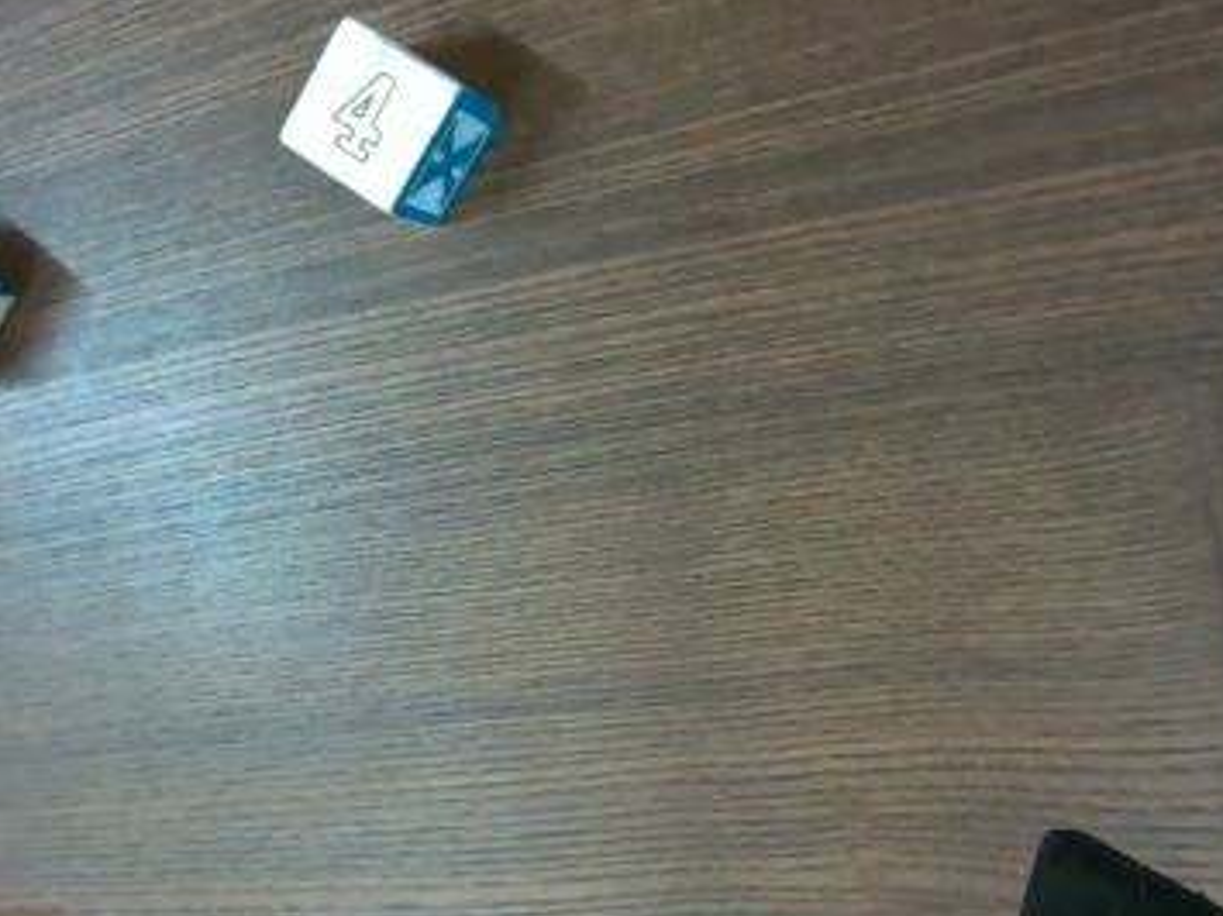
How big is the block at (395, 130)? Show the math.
Physical size ≈ 3.9 cm
Edges: (311, 80), (470, 175)
Size in the image = sqrt((470 - 311)^2 + (175 - 80)^2) = 185 px
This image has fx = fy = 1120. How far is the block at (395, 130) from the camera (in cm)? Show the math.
Depth = focal length * physical size / size in the image = 1120 * 3.9 / 185 = 23.6 cm
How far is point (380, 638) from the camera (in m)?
0.272
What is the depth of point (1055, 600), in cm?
22.6
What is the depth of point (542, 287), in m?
0.252
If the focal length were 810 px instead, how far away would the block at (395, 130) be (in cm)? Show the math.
Depth = focal length * physical size / size in the image = 810 * 3.9 / 185 = 17.1 cm
